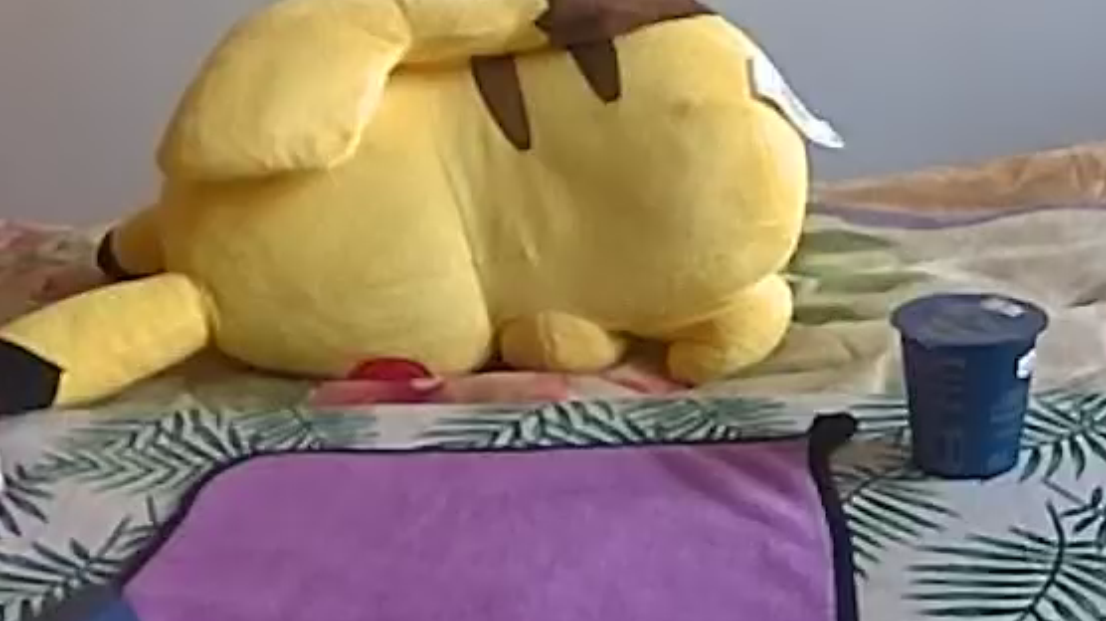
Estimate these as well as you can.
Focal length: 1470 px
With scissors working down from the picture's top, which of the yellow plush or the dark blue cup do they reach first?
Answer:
the yellow plush
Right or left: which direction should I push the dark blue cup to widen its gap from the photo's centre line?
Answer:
right
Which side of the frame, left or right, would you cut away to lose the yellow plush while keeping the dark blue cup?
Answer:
left
